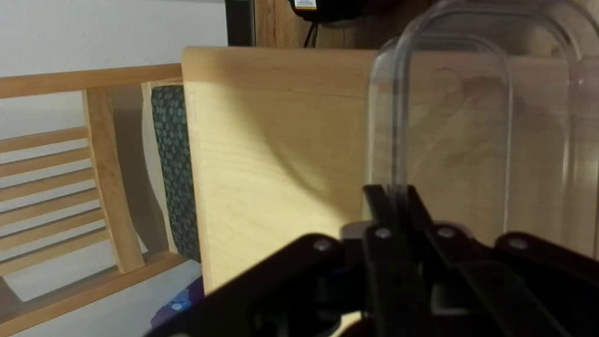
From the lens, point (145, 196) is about 40.7 inches away.
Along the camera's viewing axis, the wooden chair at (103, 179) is 37.1 inches out.
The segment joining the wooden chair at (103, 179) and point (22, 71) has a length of 9.9 inches.
